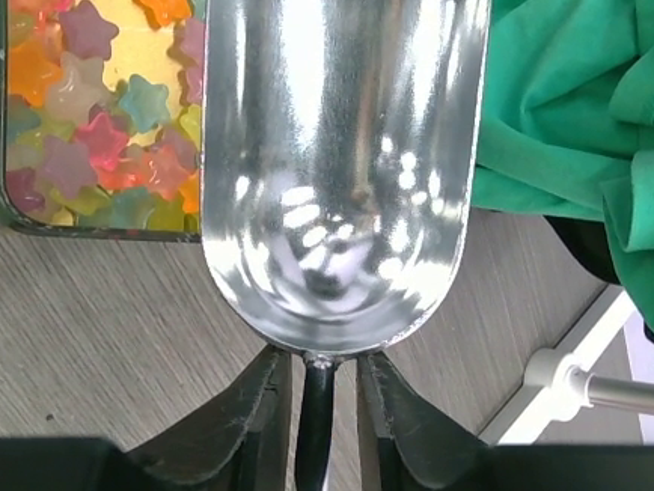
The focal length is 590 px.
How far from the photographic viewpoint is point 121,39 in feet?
0.749

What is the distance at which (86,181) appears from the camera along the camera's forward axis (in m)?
0.205

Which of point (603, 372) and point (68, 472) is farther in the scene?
point (603, 372)

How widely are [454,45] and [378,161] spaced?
0.028 m

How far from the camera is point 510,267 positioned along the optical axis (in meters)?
0.451

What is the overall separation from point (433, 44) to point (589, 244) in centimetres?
27.9

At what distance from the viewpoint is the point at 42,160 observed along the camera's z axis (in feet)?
0.635

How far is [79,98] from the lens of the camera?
0.689 feet

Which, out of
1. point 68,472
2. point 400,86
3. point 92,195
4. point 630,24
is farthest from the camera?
point 630,24

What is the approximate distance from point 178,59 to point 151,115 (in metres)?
0.028

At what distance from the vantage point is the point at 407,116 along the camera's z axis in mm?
125

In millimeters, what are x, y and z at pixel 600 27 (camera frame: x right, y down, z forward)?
(133, -105, 291)

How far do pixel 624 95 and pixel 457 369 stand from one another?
0.217m

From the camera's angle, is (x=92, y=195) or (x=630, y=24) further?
(x=630, y=24)

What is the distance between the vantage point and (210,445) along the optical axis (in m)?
0.077

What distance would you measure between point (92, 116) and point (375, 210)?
5.20 inches

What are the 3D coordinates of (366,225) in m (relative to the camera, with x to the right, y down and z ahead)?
(0.009, -0.004, 0.128)

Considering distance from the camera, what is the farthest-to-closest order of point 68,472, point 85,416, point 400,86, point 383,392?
point 85,416 > point 400,86 > point 383,392 > point 68,472

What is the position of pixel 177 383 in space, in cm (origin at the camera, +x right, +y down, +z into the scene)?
(-6.6, 6.0, 25.5)

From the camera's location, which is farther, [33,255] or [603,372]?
[603,372]

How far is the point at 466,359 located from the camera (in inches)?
16.23

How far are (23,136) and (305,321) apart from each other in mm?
120

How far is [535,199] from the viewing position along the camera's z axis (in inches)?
11.78
